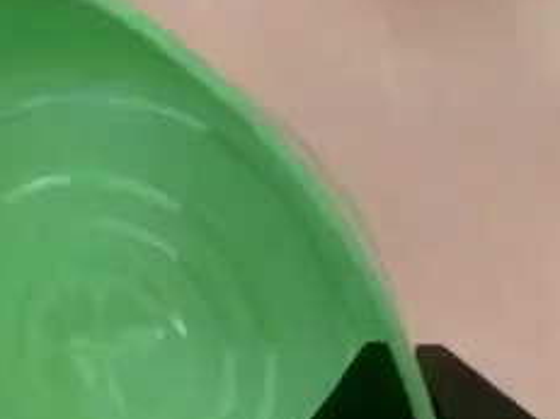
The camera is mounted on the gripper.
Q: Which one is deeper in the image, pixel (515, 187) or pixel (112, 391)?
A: pixel (515, 187)
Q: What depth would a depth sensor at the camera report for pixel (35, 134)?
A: 127 millimeters
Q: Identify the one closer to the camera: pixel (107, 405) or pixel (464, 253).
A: pixel (107, 405)
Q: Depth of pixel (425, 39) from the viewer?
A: 221 millimeters
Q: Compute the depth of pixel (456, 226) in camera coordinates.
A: 224 millimeters
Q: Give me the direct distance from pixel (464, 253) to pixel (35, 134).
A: 136 millimeters
